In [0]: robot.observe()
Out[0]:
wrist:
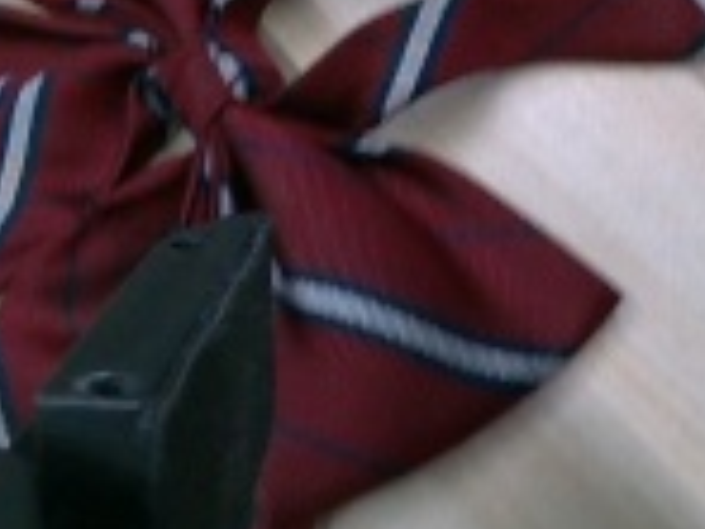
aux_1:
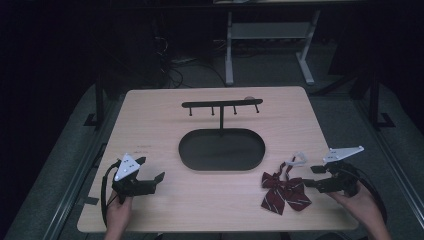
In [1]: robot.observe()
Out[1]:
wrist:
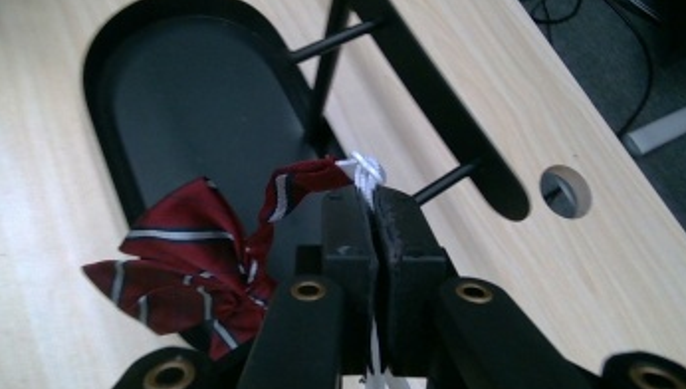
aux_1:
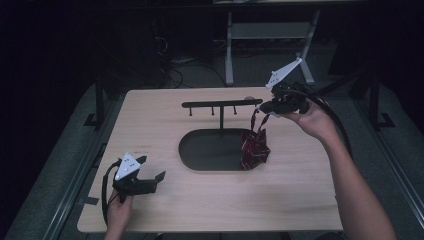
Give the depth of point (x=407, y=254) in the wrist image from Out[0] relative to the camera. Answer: 14.5 centimetres
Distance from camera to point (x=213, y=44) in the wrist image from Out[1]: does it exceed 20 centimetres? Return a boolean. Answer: true
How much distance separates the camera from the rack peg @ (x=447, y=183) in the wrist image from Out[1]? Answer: 15.5 centimetres
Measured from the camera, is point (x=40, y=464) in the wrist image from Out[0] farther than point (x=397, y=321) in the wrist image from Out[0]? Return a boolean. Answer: false
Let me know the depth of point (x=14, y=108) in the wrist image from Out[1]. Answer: 30.9 centimetres
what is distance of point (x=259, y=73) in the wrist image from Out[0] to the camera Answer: 15.6 centimetres
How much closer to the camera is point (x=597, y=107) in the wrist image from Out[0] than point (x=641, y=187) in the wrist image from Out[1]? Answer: 24.4 centimetres
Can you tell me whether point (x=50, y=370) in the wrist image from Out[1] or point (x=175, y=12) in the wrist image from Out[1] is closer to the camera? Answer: point (x=50, y=370) in the wrist image from Out[1]
